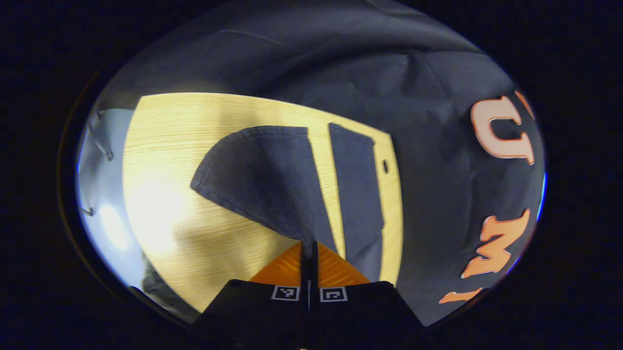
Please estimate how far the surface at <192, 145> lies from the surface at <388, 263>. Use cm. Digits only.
72.7
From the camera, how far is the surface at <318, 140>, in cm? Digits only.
29.6
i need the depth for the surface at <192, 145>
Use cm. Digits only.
14.6
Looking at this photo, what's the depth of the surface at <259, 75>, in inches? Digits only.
19.4
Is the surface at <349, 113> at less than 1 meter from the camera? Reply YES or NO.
YES
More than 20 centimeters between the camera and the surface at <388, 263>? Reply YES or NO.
YES
